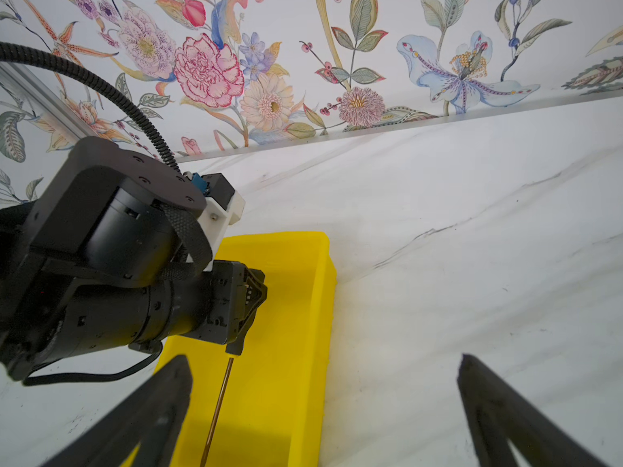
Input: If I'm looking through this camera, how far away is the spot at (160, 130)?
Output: 0.692 m
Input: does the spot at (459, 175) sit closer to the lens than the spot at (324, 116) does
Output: yes
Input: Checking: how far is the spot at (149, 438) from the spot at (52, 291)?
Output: 0.113 m
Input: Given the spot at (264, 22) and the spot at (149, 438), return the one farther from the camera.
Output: the spot at (264, 22)
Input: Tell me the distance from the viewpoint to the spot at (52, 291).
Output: 0.149 m
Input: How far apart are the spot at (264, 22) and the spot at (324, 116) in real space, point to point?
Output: 0.186 m
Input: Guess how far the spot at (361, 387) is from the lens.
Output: 0.292 m
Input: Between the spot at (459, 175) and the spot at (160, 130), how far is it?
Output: 0.691 m
